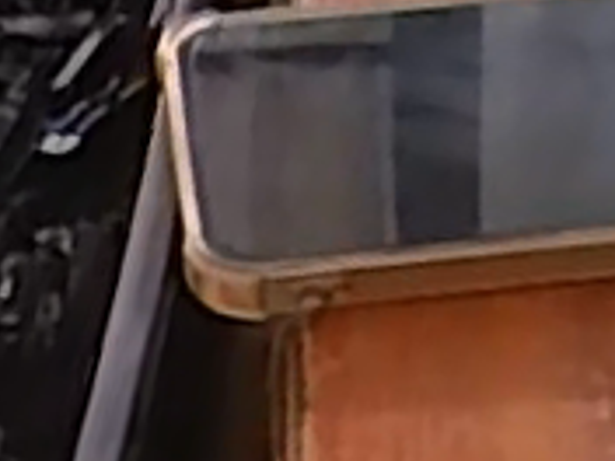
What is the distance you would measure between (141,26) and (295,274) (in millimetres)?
651

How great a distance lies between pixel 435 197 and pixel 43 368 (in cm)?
46.0

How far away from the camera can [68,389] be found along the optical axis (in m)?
0.798

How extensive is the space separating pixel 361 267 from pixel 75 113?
1.923 feet

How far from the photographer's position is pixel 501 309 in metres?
0.366

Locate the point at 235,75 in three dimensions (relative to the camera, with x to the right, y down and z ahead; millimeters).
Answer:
(-15, -32, 404)

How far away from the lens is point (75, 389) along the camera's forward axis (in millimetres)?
801

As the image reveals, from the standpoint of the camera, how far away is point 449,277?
14.32 inches

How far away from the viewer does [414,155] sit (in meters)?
0.384

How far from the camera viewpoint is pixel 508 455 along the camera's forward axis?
340 millimetres

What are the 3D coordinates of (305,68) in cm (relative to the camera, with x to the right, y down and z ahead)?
(0.0, -3.3, 40.4)

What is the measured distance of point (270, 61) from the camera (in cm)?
40.6

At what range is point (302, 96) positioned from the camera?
0.400 m

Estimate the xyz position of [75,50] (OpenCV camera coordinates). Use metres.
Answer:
(-0.114, -0.088, 0.973)

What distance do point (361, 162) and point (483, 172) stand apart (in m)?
0.025

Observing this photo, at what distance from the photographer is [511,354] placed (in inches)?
14.14

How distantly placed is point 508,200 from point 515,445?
0.049 m

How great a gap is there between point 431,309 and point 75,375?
0.461 meters
